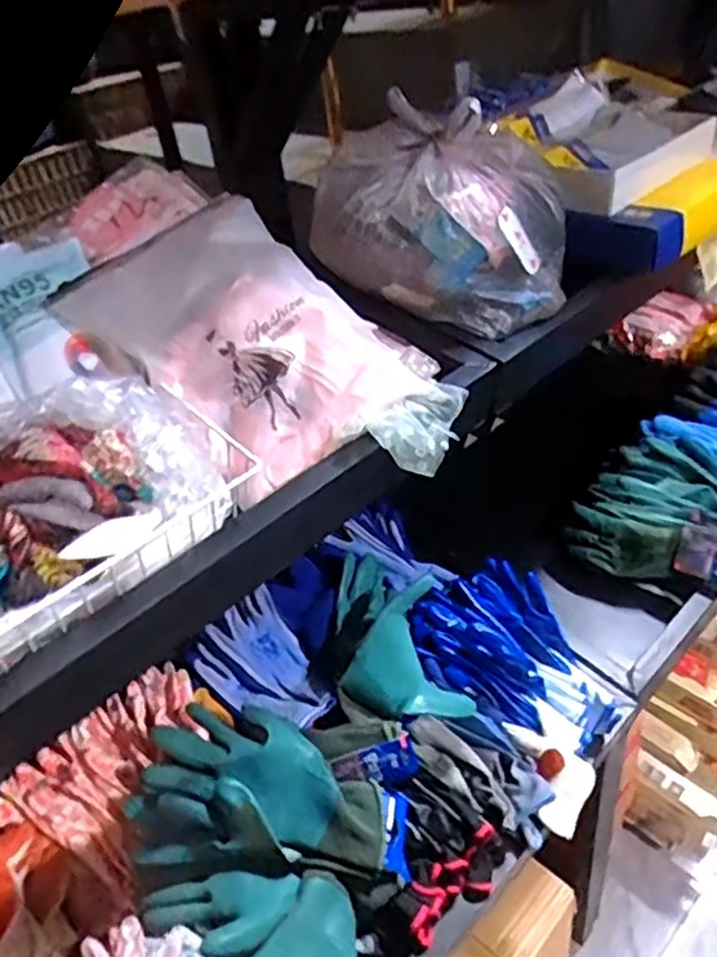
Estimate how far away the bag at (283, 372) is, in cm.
68.1
